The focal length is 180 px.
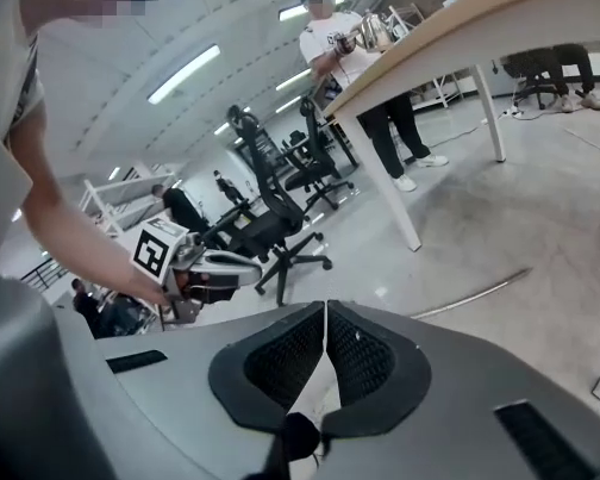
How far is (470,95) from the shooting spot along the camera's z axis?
1.679 metres

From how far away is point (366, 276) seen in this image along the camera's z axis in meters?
0.887

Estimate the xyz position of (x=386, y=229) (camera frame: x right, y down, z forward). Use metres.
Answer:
(0.531, -0.058, 1.035)

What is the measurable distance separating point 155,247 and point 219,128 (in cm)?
584.7

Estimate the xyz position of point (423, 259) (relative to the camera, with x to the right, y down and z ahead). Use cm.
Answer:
(55.5, 10.1, 71.5)

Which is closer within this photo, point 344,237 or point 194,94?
point 344,237

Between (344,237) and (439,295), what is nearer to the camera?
(439,295)

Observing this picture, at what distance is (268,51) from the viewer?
8.653 ft

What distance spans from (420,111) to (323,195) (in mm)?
3279

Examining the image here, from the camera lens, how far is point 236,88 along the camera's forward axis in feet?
11.256

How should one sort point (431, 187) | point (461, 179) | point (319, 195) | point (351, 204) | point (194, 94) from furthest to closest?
point (194, 94) > point (319, 195) > point (351, 204) > point (431, 187) > point (461, 179)

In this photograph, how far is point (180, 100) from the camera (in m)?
2.659

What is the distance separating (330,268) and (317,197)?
1.054 meters

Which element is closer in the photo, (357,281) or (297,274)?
(357,281)

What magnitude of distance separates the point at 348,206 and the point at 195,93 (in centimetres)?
389.6

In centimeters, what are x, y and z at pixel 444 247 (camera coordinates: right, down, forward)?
(64.7, 5.0, 67.0)

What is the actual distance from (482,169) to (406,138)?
0.652m

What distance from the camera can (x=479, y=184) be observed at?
0.710m

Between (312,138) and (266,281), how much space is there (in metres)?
1.371

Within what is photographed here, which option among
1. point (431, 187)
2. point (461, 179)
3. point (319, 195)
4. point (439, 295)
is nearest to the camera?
point (439, 295)

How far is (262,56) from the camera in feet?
8.898

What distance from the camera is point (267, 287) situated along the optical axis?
1.453 metres

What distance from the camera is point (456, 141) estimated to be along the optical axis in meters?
1.142
